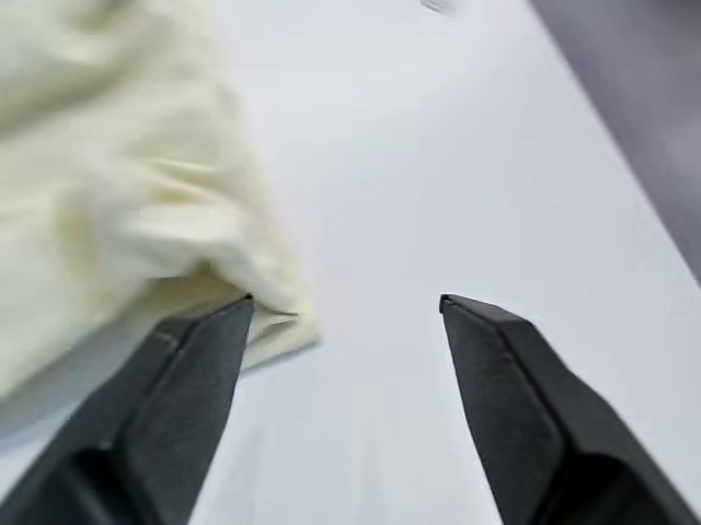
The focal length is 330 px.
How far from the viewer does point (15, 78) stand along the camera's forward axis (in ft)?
0.497

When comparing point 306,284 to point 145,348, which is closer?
point 145,348

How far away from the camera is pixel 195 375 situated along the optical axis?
68 mm

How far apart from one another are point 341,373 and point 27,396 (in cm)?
12.8

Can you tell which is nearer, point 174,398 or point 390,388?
point 174,398

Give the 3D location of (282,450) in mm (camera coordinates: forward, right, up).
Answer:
(152, -31, -77)

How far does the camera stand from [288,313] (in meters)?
0.166

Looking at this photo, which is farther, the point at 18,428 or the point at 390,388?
the point at 390,388

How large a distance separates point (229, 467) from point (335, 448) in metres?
0.048

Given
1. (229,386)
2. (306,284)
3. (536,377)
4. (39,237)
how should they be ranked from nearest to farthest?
1. (536,377)
2. (229,386)
3. (39,237)
4. (306,284)

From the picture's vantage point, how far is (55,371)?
5.06 inches

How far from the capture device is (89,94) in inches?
6.59

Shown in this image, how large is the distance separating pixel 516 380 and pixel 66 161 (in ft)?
0.586

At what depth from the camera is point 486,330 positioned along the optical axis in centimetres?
7.3

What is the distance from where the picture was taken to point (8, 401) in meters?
0.122

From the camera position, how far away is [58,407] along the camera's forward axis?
127mm

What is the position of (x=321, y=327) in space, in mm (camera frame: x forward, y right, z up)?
(177, -15, -25)

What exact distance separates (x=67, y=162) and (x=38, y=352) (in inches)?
3.01

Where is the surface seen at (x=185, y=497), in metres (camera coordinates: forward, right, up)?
(0.066, -0.033, -0.043)

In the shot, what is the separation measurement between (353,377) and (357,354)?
1.2 cm

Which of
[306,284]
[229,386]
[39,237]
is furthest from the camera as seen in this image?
[306,284]

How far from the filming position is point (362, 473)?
0.532 feet

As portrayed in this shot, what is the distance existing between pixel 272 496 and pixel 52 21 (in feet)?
0.838
